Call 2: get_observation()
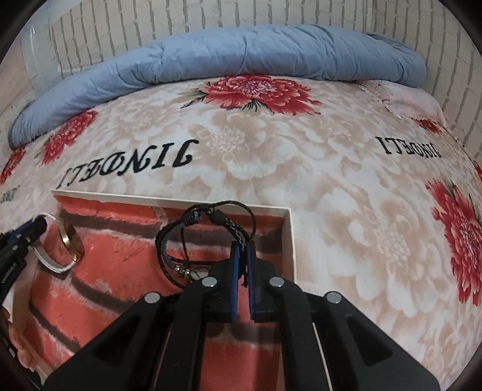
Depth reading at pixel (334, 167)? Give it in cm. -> Pixel (334, 167) sits about 21.4 centimeters away.
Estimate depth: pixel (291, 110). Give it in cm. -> It's about 30.6 centimeters away.
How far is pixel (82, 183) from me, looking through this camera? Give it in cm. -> Close to 21.5 centimeters.
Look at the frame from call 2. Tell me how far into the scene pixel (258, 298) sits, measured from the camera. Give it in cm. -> It's roughly 7.2 centimeters from the lens.
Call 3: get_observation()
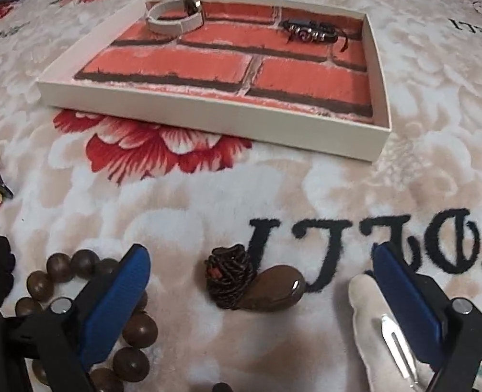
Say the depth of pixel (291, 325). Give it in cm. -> It's 14.6 centimeters away.
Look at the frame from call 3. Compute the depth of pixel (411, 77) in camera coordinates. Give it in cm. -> Close to 26.4 centimeters.
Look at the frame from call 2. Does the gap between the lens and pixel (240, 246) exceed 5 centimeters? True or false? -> true
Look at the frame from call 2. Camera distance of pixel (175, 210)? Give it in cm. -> Roughly 16.6 centimeters.
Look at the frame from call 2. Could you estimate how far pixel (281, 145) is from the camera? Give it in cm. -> Looks like 23.3 centimeters.
